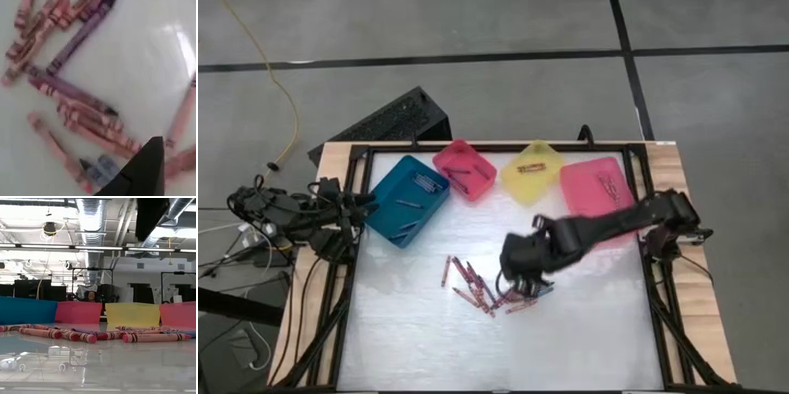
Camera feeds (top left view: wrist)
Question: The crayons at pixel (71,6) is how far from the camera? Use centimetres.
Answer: 25.9 centimetres

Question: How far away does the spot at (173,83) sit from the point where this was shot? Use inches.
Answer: 9.8 inches

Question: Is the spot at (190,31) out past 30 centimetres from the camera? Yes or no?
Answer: No

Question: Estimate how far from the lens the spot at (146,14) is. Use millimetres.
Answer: 254 millimetres

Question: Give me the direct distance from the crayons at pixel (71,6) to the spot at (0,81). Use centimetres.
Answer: 8.6 centimetres

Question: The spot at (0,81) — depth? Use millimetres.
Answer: 261 millimetres

